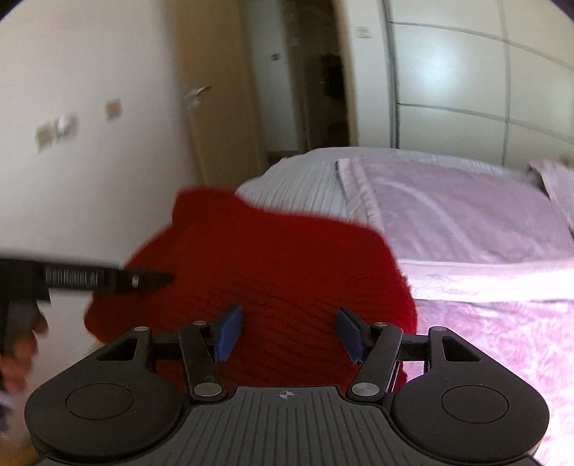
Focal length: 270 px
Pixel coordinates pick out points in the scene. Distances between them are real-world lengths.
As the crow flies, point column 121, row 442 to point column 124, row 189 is 52.8in.
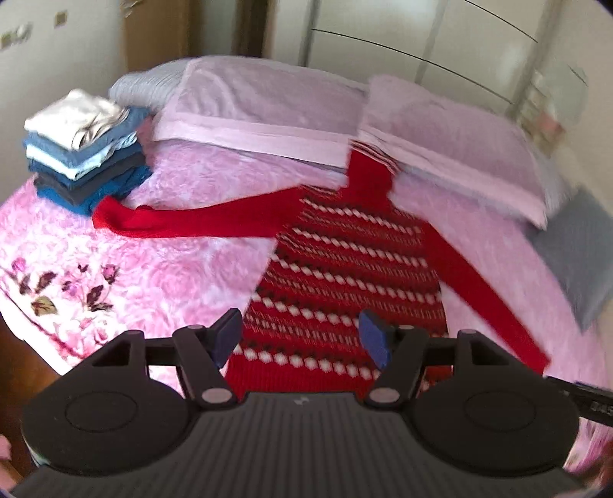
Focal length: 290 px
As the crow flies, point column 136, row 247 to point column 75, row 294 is 6.7in.
